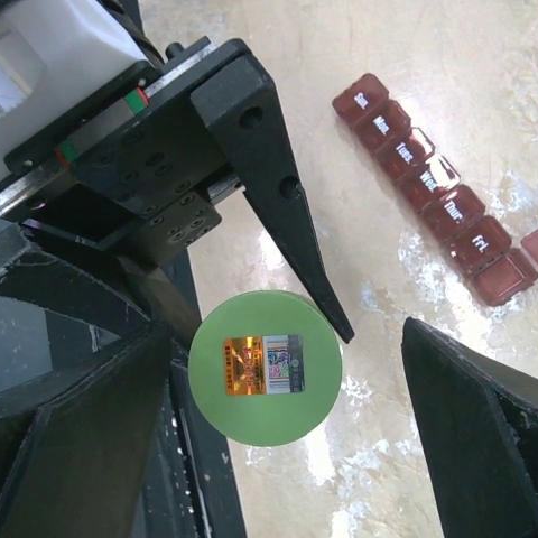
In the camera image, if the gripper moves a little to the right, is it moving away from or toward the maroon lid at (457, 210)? toward
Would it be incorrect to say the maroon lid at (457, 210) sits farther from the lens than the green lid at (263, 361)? no
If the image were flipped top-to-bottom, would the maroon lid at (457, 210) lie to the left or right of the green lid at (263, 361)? right
